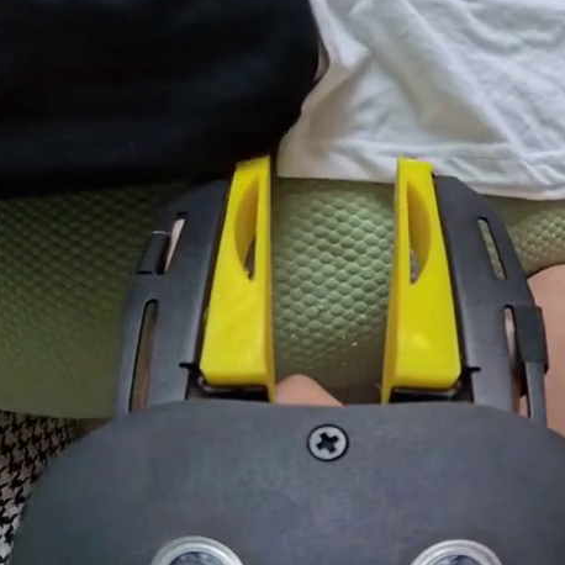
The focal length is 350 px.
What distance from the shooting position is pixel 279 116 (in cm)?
17.2

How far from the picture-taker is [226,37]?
0.15 metres

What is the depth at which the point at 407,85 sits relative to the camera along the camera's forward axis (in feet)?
0.74

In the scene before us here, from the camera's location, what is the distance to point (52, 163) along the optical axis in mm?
137

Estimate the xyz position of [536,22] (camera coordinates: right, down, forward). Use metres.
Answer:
(0.267, -0.258, 0.226)

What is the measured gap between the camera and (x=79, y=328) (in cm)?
23.4

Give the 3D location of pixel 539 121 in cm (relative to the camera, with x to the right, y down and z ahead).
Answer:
(22.4, -12.7, 22.2)

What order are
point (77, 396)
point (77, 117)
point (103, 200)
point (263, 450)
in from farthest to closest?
point (77, 396) > point (103, 200) > point (77, 117) > point (263, 450)

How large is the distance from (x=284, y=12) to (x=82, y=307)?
235 millimetres

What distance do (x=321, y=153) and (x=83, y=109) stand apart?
0.15 meters

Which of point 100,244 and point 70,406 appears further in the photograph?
point 70,406

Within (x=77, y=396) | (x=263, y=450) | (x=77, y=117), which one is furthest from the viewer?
(x=77, y=396)

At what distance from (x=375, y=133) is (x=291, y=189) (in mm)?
75

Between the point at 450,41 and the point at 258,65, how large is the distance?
19.7 cm

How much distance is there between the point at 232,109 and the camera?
0.16 meters

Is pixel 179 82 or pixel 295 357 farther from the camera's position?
pixel 295 357

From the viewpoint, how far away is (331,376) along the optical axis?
0.845 feet

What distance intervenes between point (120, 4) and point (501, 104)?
0.29 meters

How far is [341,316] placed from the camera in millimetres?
239

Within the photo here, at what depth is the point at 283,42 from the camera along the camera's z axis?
0.16 meters

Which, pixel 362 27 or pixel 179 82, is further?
pixel 362 27

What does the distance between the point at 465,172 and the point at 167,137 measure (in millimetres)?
209

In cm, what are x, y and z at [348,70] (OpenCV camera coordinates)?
(4.6, -15.4, 21.8)
